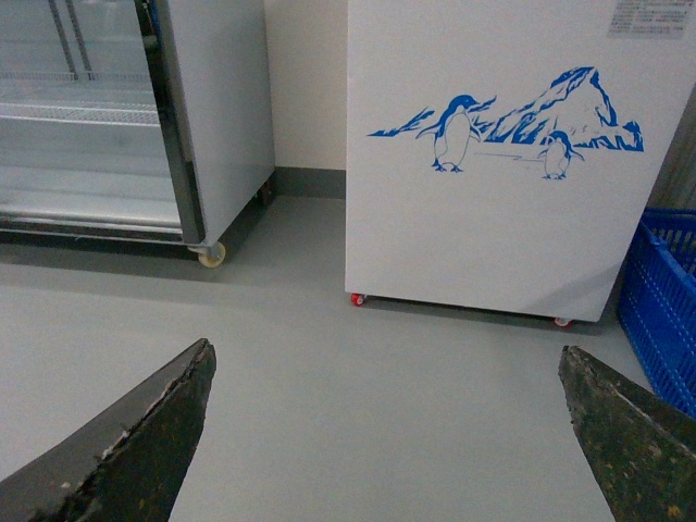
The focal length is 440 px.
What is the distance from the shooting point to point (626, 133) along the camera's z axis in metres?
0.65

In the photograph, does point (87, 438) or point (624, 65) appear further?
point (624, 65)

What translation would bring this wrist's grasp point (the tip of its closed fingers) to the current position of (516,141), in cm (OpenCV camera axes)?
(25.8, -22.0, 58.3)

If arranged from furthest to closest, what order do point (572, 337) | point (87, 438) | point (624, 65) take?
1. point (572, 337)
2. point (624, 65)
3. point (87, 438)

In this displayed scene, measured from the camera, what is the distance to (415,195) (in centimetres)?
77.2

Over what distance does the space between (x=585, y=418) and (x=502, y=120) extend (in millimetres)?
666

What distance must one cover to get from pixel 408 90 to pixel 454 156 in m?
0.13

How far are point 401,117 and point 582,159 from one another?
29.2cm

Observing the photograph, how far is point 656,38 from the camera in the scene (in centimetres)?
58.0

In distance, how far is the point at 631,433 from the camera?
0.254 feet

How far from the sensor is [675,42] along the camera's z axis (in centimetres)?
57.7

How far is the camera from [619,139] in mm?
652

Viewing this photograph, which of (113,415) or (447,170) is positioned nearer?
(113,415)

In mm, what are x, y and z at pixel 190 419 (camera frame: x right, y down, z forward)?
(-32, 31, 88)

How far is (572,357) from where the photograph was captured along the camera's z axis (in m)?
0.10

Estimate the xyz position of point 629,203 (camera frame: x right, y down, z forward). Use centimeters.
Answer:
(46.0, -10.4, 70.3)

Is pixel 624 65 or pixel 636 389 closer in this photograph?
pixel 636 389

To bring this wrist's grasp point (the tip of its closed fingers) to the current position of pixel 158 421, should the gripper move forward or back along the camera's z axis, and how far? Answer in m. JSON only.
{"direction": "back", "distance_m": 0.026}

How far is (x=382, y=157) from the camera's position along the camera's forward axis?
75.1cm

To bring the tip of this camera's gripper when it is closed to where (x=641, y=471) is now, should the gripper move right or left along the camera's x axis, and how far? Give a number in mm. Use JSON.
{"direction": "right", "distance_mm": 43}

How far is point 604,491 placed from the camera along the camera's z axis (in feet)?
0.28

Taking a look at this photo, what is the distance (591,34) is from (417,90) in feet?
0.82

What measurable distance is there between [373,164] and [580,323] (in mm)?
562

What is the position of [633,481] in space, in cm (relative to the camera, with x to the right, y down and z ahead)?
(5.2, 3.8, 7.7)

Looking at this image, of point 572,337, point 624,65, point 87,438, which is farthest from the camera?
point 572,337

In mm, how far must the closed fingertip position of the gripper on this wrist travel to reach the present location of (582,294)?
832

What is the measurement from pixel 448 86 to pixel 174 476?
2.255 feet
